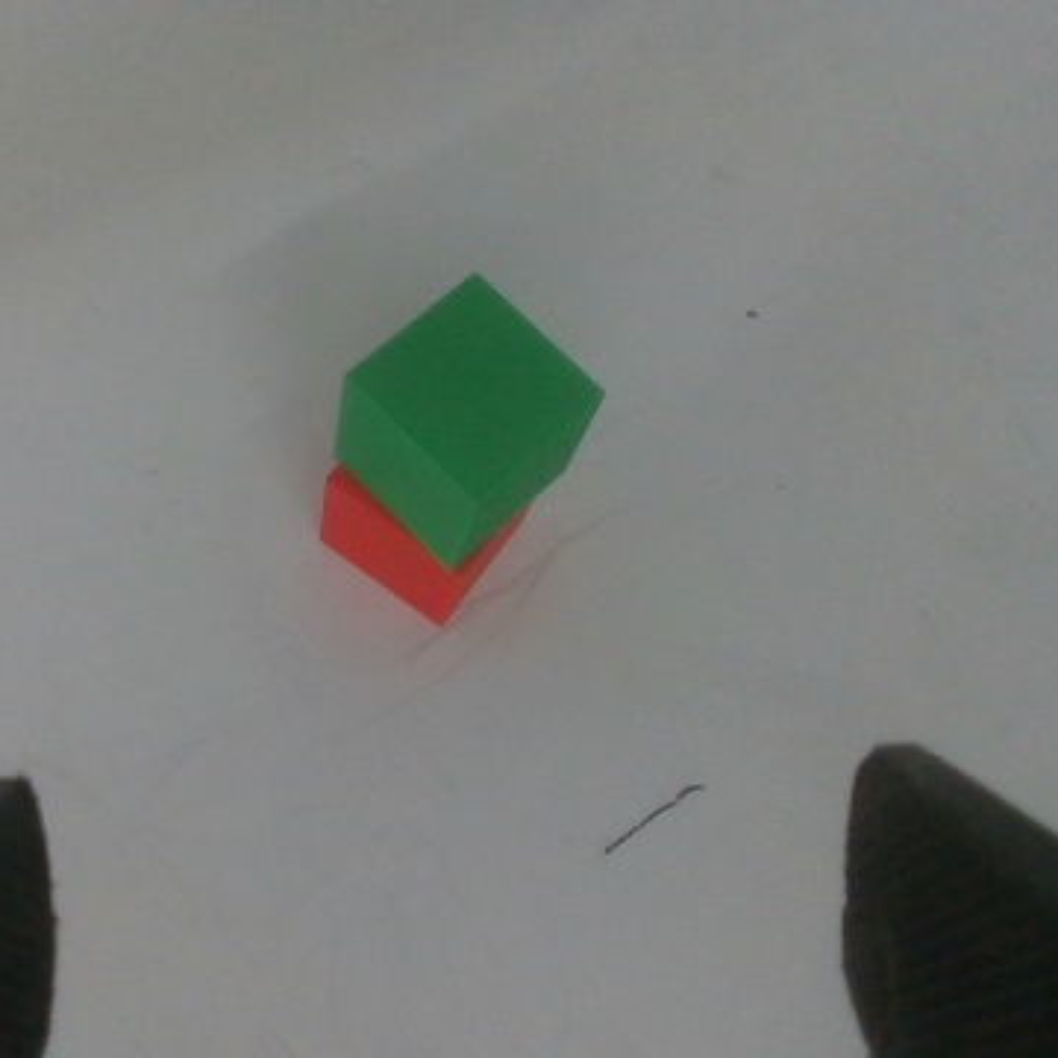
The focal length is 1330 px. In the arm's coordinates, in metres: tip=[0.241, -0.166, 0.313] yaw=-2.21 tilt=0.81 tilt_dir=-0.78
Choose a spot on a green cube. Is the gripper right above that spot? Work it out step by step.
Green cube: at (465, 401)
Where the gripper would land: below the image
Gap right in the image ~ 0.032 m
Gap up in the image ~ 0.152 m
Image right, in the arm's axes = (cos(yaw), sin(yaw)) = (cos(-2.21), sin(-2.21)) = (-0.597, -0.803)
Image up, in the arm's axes = (-sin(yaw), cos(yaw)) = (0.803, -0.597)
Move = gap right * image right + gap up * image up = 0.032 * (-0.597, -0.803) + 0.152 * (0.803, -0.597) = (0.103, -0.116) m
Goal = tip + move = (0.241, -0.166) + (0.103, -0.116) = (0.344, -0.282) m
Distance to move = sqrt(0.103**2 + (-0.116)**2) = 0.155 m
Lined up (within 0.02 m)? 0.155 >= 0.02, so no
